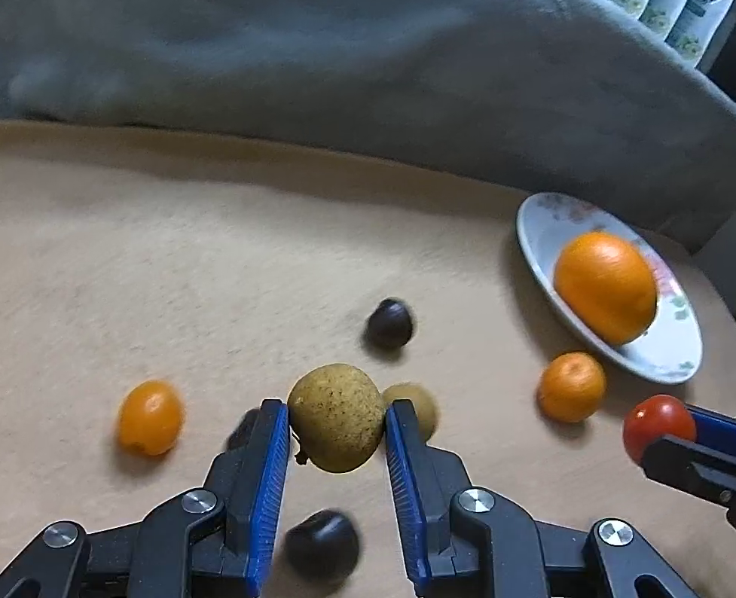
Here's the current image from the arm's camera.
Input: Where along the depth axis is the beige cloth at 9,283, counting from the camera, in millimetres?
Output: 169 mm.
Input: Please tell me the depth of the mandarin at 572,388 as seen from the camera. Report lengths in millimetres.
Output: 218 mm.
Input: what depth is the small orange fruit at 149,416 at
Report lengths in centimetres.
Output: 14.6 cm.
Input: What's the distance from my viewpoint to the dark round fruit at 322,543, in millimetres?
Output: 135 mm.
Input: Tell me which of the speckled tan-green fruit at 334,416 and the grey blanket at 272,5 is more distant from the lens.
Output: The grey blanket.
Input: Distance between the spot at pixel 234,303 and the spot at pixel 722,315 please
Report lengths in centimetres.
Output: 50.3 cm.
